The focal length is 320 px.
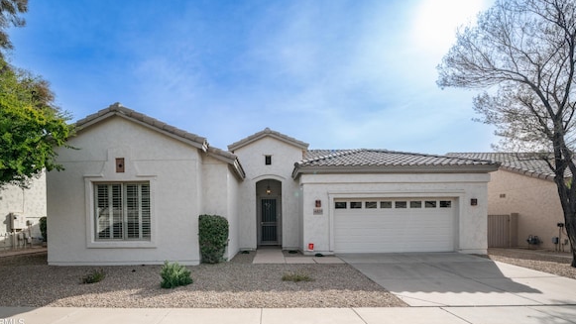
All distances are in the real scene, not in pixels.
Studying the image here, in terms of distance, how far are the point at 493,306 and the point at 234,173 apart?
9264 millimetres

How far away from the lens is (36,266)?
1031cm

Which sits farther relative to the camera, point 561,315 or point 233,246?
point 233,246

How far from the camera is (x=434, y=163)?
12.7 m

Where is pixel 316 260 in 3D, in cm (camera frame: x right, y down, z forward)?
(101, 346, 1144)

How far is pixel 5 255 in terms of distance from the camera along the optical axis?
13001mm

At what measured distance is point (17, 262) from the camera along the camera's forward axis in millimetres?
11244

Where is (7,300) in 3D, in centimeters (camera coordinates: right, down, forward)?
(-587, 290, 665)

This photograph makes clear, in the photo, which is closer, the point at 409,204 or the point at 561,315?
the point at 561,315

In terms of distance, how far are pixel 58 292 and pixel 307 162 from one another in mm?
8704

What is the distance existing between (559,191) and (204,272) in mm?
11543

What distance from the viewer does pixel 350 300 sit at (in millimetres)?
6599

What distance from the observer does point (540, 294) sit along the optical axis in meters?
7.25

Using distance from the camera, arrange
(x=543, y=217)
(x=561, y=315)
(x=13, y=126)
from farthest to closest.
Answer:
1. (x=543, y=217)
2. (x=13, y=126)
3. (x=561, y=315)

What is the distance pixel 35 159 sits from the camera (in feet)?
25.4

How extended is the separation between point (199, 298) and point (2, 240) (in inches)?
541

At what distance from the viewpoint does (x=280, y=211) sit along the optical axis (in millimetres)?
15749

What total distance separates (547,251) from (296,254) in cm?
1181

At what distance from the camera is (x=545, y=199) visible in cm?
1569

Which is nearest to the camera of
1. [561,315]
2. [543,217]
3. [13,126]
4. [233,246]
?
[561,315]

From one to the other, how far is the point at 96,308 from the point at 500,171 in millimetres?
19917

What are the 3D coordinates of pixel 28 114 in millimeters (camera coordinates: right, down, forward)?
(-6459, -1183, 7894)
